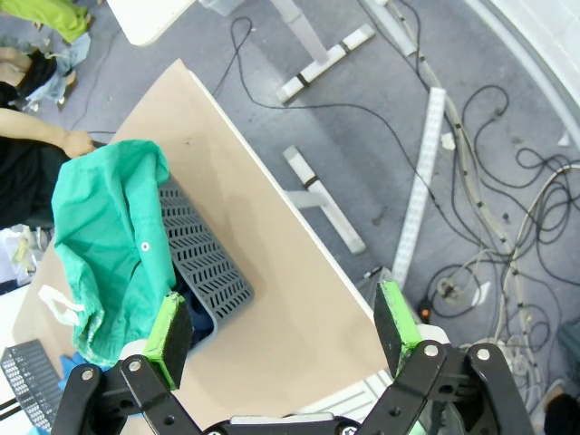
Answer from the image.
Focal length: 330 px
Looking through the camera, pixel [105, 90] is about 67in away.
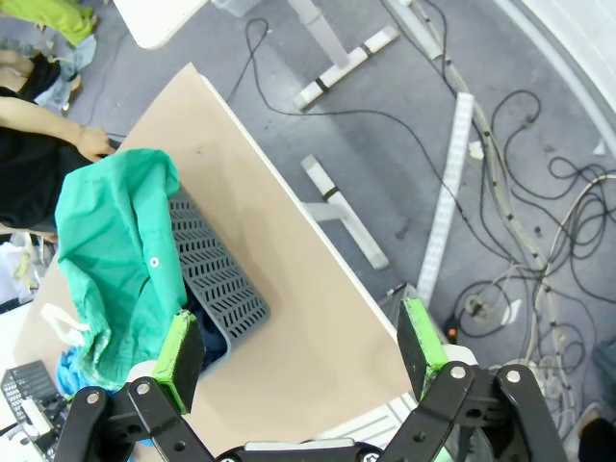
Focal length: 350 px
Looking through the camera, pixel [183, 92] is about 20in away.
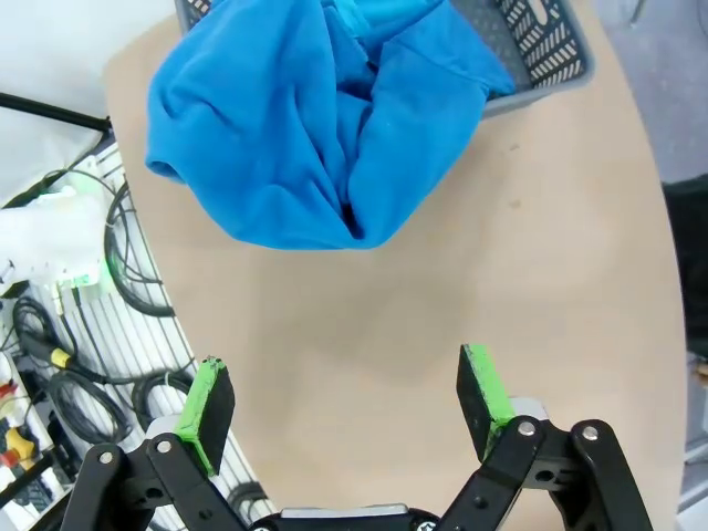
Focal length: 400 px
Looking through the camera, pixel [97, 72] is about 32in away.
